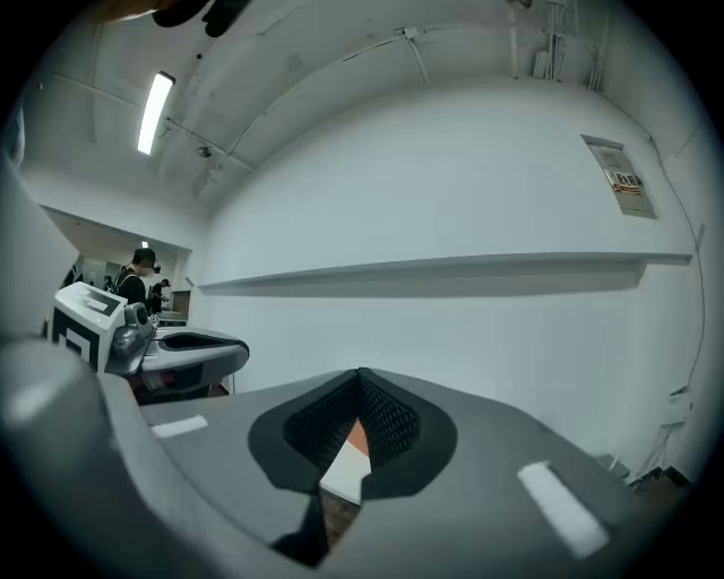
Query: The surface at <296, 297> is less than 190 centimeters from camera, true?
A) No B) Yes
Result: B) Yes
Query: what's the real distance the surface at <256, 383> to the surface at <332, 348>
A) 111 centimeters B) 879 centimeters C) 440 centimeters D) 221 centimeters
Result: A) 111 centimeters
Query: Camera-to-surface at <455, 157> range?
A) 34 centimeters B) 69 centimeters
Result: B) 69 centimeters
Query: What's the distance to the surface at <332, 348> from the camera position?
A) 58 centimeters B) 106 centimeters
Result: B) 106 centimeters
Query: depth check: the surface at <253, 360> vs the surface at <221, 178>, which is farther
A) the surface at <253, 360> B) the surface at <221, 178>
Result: B) the surface at <221, 178>
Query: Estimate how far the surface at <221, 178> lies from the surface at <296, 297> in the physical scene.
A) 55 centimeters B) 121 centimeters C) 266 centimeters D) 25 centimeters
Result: C) 266 centimeters
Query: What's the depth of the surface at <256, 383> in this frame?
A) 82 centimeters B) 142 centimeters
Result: B) 142 centimeters
